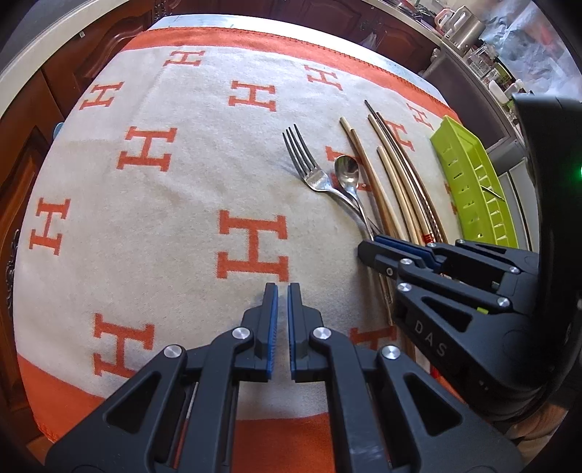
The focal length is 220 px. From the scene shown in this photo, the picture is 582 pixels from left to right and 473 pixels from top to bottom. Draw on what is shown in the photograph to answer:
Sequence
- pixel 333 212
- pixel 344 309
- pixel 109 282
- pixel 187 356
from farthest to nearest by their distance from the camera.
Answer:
1. pixel 333 212
2. pixel 344 309
3. pixel 109 282
4. pixel 187 356

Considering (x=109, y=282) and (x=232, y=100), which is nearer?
(x=109, y=282)

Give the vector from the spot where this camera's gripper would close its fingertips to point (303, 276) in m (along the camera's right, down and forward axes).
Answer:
(0.013, -0.003, 0.015)

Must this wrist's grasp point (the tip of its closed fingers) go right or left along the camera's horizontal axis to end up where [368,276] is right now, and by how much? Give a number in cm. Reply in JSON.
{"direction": "right", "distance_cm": 6.3}

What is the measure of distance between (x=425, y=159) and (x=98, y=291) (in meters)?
0.351

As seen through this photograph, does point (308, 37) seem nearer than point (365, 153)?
No

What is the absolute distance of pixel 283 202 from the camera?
0.523 ft

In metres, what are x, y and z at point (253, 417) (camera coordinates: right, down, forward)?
(-0.020, 0.121, 0.104)

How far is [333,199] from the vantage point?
0.564 ft

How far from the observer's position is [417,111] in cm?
28.1

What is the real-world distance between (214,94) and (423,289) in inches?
8.87

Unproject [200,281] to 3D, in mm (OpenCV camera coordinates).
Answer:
(-52, 32, 127)

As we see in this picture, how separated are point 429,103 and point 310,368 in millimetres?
476

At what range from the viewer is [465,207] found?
8.25 inches

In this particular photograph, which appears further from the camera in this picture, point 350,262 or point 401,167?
point 401,167

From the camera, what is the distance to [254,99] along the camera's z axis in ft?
0.618

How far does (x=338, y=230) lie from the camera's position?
16.4 cm

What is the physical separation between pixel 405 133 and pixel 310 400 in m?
0.301

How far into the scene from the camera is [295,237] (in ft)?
0.503

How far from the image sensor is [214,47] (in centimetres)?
20.9

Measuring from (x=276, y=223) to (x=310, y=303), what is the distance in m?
0.059

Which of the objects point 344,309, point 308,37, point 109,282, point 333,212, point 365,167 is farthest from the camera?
point 308,37

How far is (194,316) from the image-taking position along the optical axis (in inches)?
4.68

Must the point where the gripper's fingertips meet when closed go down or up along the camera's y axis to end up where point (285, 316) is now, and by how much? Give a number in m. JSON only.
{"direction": "down", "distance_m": 0.021}

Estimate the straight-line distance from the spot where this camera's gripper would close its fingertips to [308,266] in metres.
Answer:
0.026

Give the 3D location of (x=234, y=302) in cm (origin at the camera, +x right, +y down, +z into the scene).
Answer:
(-3.1, 4.5, 12.8)

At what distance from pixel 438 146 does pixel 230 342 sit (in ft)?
1.095
